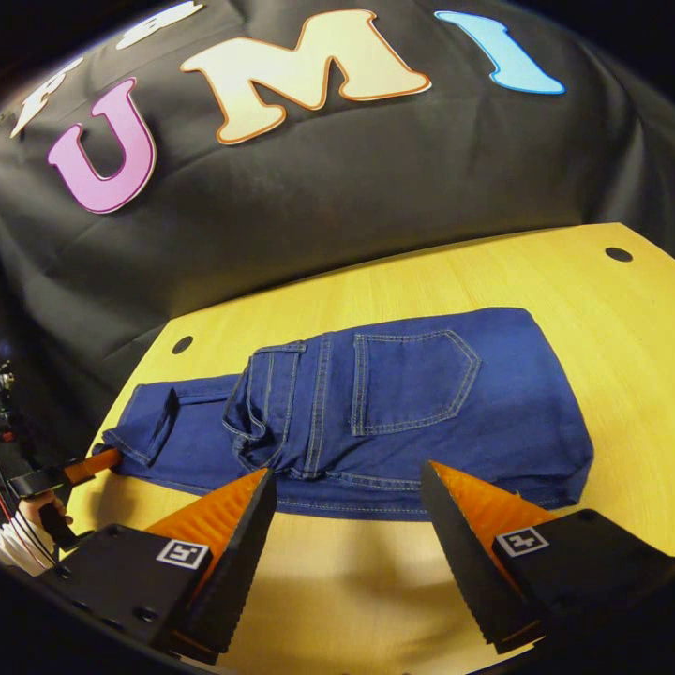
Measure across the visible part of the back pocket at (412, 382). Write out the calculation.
Actual size ≈ 12.0 cm
Opposite edges: (354, 385), (474, 379)
Size in the image = √((474 − 354)² + (385 − 379)²) = 120 px
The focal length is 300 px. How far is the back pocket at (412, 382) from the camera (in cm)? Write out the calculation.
Distance = focal length × actual size ÷ size in the image = 300 × 12.0 ÷ 120 = 30.0 cm
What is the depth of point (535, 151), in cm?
35.6
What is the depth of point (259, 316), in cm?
54.5
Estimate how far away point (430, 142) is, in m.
0.382
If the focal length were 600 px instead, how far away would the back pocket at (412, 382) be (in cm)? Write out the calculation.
Distance = focal length × actual size ÷ size in the image = 600 × 12.0 ÷ 120 = 60.0 cm
